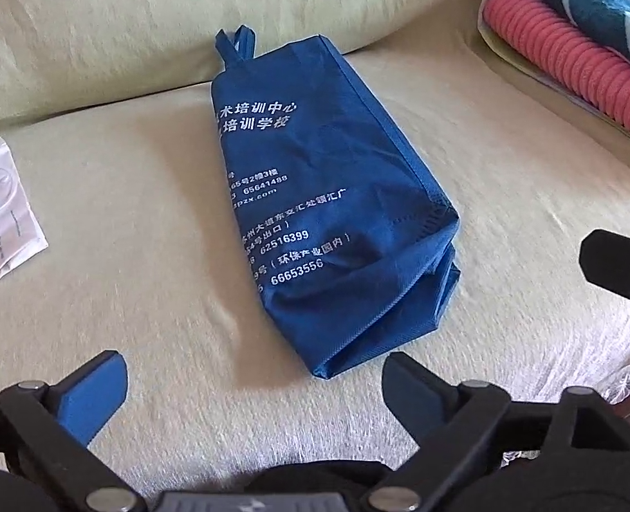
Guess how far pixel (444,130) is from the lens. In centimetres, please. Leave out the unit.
50.6

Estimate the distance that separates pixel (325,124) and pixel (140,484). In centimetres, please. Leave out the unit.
32.9

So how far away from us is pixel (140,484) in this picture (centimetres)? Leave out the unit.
23.7

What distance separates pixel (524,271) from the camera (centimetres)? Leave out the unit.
35.2

